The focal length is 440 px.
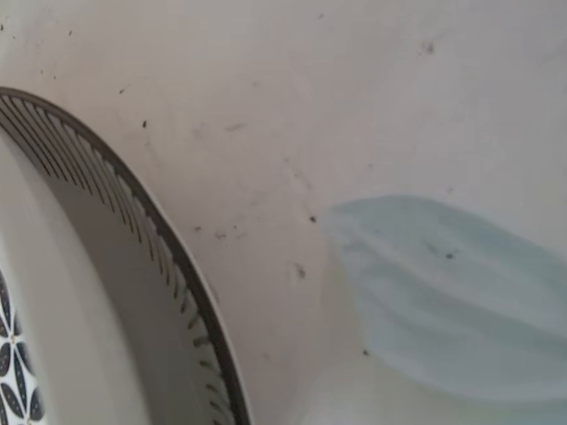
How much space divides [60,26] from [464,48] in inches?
5.18

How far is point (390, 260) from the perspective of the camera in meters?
0.110

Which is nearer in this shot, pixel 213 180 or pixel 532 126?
pixel 532 126

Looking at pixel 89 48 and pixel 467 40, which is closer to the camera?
pixel 467 40

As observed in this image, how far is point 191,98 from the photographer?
5.11 inches

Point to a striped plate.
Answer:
(152, 235)

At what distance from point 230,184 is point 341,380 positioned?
0.181ft

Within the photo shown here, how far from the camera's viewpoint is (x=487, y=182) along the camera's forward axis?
0.103 m

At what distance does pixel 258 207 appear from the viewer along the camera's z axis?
4.79 inches

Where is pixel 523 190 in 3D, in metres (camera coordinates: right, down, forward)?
(0.043, -0.003, 0.101)

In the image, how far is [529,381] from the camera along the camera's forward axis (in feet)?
0.330

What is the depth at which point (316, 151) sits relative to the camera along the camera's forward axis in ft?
0.381

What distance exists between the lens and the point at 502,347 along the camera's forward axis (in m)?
0.102

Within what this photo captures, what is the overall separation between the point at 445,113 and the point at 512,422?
0.060 metres

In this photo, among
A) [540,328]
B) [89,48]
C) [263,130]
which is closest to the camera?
[540,328]

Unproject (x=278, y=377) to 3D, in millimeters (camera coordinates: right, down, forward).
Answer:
(-2, 42, 120)

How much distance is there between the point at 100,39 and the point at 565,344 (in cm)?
14.6

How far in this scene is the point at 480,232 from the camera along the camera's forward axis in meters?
0.104
